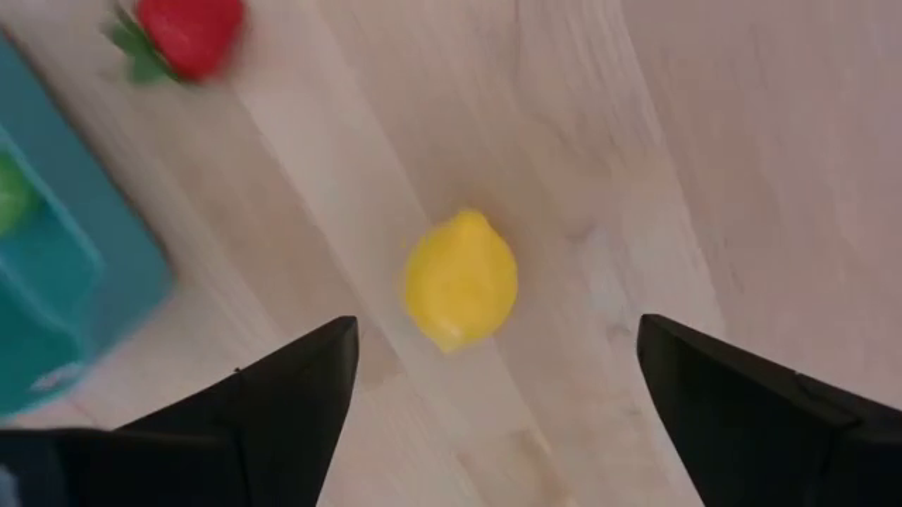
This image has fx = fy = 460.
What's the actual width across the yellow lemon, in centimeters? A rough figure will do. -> 4 cm
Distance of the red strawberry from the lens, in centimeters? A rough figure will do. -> 15 cm
